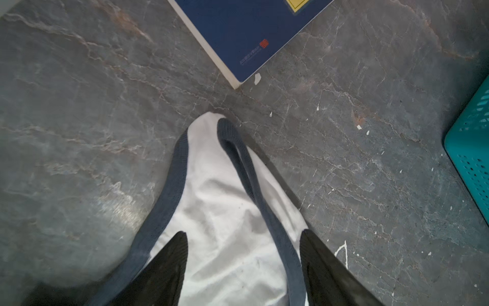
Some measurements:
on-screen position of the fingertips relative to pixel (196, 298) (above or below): above
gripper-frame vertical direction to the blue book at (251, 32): up
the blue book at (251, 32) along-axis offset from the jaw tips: 0.108 m
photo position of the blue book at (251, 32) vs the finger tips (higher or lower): higher
